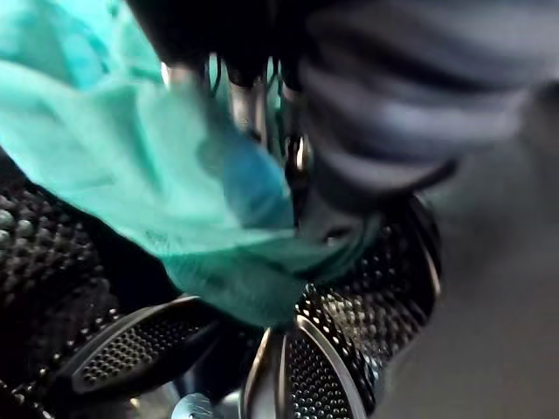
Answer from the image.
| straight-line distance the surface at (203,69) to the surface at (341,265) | 0.090 meters |
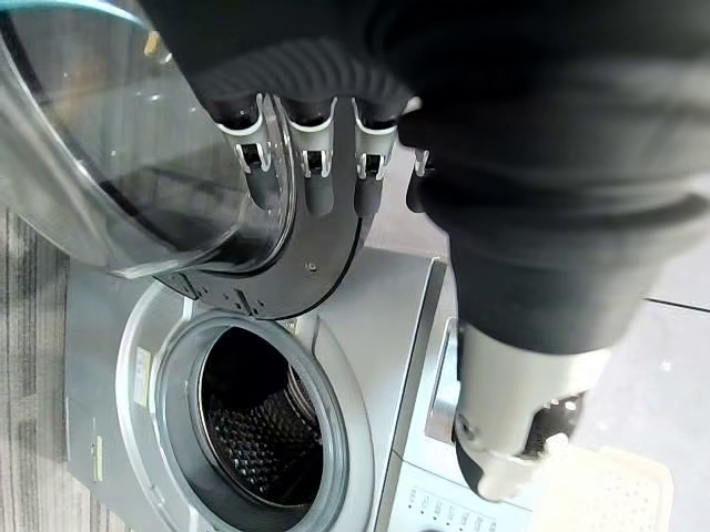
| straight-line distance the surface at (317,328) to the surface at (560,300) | 0.375 meters |
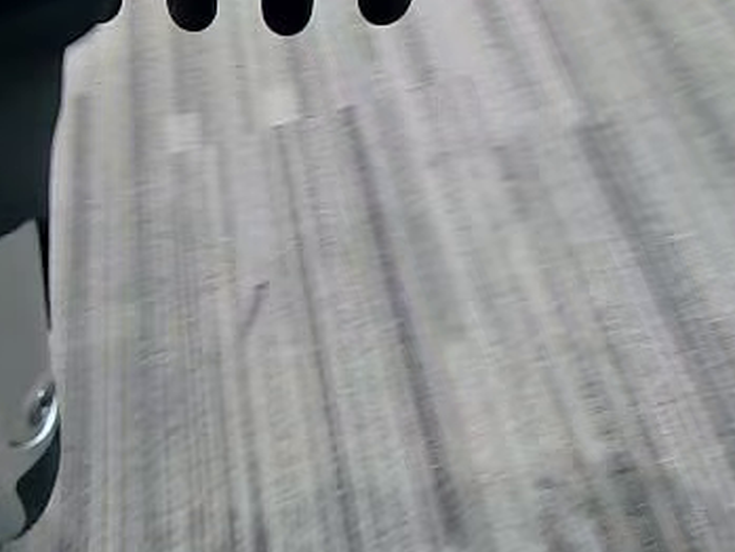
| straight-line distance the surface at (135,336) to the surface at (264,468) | 0.171 meters |
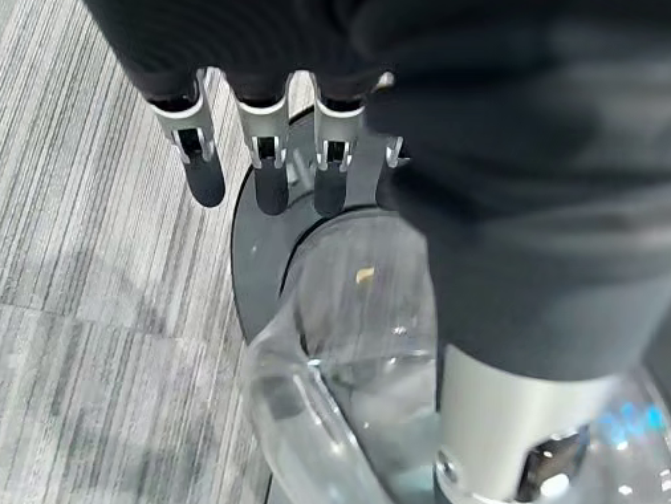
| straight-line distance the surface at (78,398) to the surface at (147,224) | 0.252 meters |
